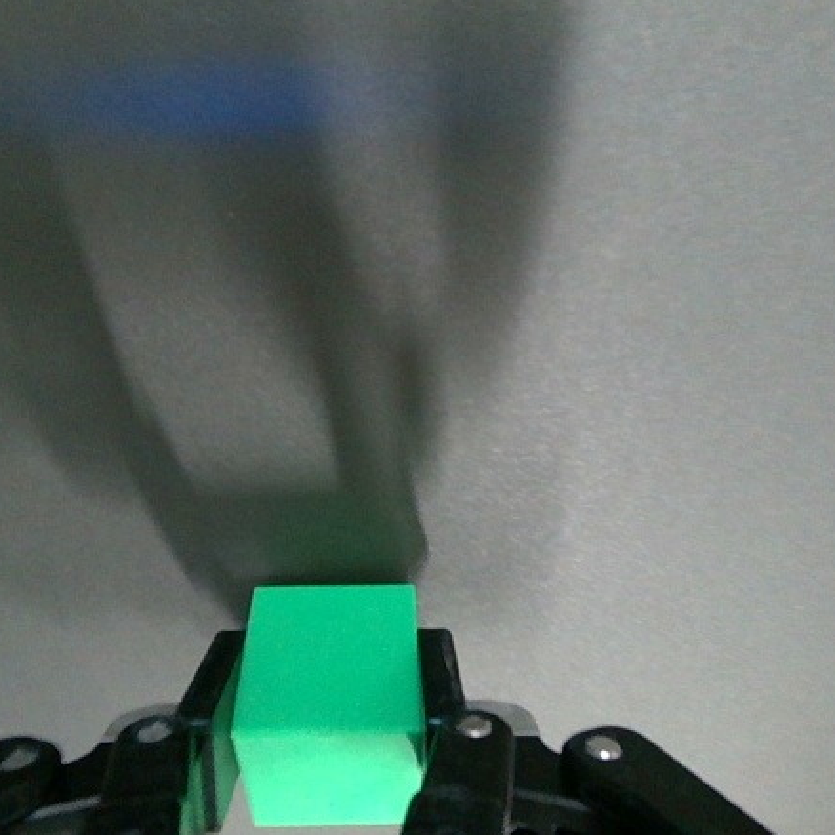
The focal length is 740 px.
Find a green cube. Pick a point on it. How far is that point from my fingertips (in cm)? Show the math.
Where the fingertips would meet: pixel (335, 705), depth ≈ 16.4 cm
Green cube: pixel (326, 727), depth ≈ 13.0 cm
Forward = object depth − fingertip depth = 13.0 − 16.4 = -3.4 cm
Right of the fingertips ≈ 0.1 cm
Down from the fingertips ≈ -0.9 cm
Total distance = √(forward² + right² + down²) = √((-3.4)² + 0.1² + (-0.9)²) = 3.5 cm
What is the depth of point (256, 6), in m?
0.093
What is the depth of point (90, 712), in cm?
18.6
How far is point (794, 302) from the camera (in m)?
0.119
